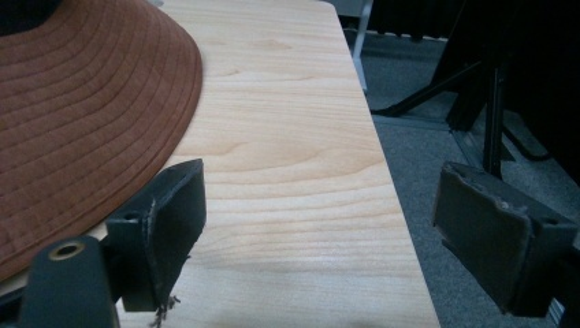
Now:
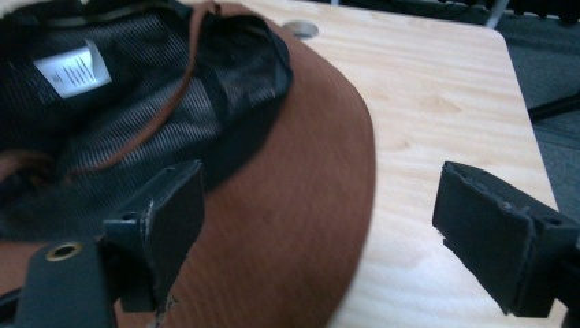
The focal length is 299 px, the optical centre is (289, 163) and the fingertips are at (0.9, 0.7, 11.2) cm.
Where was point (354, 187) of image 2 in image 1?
[174, 101]
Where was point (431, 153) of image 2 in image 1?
[260, 75]
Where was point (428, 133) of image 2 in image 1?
[260, 62]
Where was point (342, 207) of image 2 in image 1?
[154, 114]
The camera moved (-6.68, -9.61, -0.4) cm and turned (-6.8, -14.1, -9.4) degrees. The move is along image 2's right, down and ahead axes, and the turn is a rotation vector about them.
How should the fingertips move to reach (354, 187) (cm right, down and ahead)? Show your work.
In image 1: (174, 101)
Lens distortion: small
With the camera's turn undone = (174, 101) rotated by (6.8, 14.1, 9.4) degrees = (264, 56)
Parallax in y = 56 - 187 = -131 px
Pixels from centre = 56 - 163 = -107 px
Depth = (focal length * move down - pixels from centre * move ahead) / parallax = (299 * (-9.61) - (-107) * (-0.4)) / (-131) = (-2873.39 - 42.8) / (-131) = -2916.19 / (-131) = 22.3 cm
Right of the camera = (x - centre x) * depth / focal length = (354 - 289) * 22.3 / 299 = 4.8 cm
Down from the camera = (y - centre y) * depth / focal length = (187 - 163) * 22.3 / 299 = 1.8 cm
From the fingertips = (right, down, depth) - fingertips = (4.8, 1.8, 22.3) - (0.9, 0.7, 11.2) = (3.9, 1.1, 11.1) cm
Would the fingertips close on that exact spot? no
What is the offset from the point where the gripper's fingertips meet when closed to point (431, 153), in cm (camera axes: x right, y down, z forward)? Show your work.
In image 1: (260, 75)
Lens distortion: small
With the camera's turn undone = (260, 75) rotated by (6.8, 14.1, 9.4) degrees = (353, 36)
Parallax in y = 36 - 153 = -117 px
Pixels from centre = 36 - 163 = -127 px
Depth = (focal length * move down - pixels from centre * move ahead) / parallax = (299 * (-9.61) - (-127) * (-0.4)) / (-117) = (-2873.39 - 50.8) / (-117) = -2924.19 / (-117) = 25.0 cm
Right of the camera = (x - centre x) * depth / focal length = (431 - 289) * 25.0 / 299 = 11.9 cm
Down from the camera = (y - centre y) * depth / focal length = (153 - 163) * 25.0 / 299 = -0.8 cm
From the fingertips = (right, down, depth) - fingertips = (11.9, -0.8, 25.0) - (0.9, 0.7, 11.2) = (11.0, -1.5, 13.8) cm
Would the fingertips close on that exact spot? no
